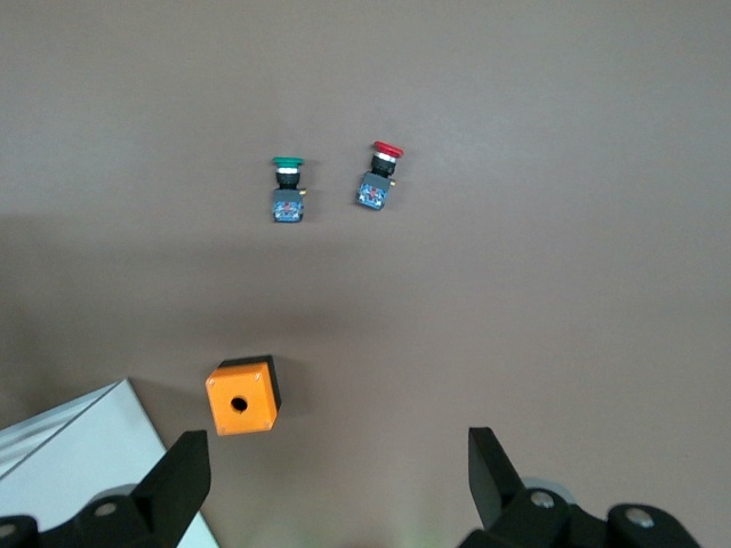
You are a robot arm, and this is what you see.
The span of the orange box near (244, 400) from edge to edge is 8.8 cm.
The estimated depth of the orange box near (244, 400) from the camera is 57.1 cm.
